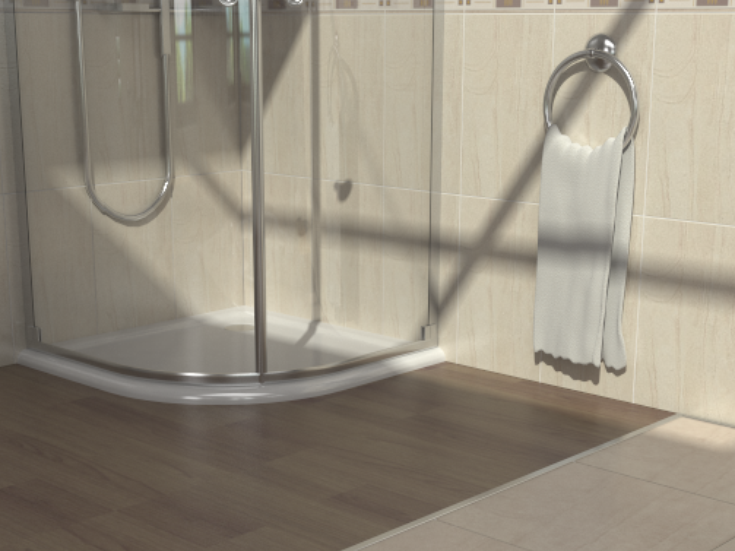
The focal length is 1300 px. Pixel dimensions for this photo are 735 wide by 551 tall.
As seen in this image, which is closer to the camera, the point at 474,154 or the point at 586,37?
the point at 586,37

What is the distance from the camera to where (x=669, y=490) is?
9.14ft

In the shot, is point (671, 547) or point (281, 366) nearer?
point (671, 547)

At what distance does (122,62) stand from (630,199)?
1349 mm

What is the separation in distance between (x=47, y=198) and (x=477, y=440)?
55.9 inches

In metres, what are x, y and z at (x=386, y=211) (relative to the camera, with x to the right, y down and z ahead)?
(0.05, -0.18, 3.64)

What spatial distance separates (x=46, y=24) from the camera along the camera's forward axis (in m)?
3.54

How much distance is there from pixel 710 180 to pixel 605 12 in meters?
0.52

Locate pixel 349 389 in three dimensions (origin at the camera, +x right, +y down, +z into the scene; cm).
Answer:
(-5, 32, 357)

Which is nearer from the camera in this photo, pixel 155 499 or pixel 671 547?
pixel 671 547

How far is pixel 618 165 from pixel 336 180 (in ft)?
2.42

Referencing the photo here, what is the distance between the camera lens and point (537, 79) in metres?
3.53

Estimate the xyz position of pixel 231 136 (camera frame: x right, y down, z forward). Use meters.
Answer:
(-0.35, -0.35, 3.33)

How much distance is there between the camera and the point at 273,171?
133 inches

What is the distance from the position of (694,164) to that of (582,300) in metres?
0.46

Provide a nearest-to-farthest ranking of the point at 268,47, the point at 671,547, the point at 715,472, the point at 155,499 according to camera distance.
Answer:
the point at 671,547 < the point at 155,499 < the point at 715,472 < the point at 268,47

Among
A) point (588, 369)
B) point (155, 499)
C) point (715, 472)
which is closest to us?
point (155, 499)

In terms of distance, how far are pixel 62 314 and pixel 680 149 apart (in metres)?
1.76

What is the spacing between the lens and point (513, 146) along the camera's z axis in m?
3.61

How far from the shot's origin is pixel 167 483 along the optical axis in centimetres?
282

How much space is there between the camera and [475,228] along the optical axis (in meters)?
3.73

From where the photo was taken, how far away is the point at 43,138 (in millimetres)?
3631

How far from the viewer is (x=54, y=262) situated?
368 centimetres
